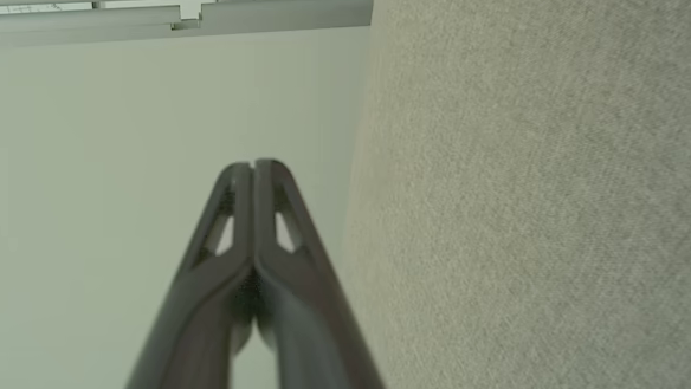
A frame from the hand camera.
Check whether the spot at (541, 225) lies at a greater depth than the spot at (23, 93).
no

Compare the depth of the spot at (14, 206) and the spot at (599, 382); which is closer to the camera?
the spot at (599, 382)

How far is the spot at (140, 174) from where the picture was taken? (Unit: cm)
66.5 centimetres

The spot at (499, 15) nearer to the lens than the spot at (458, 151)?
yes

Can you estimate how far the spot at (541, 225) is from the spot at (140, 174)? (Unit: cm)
54.1 centimetres

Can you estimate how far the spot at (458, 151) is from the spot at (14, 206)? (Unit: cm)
57.2 centimetres

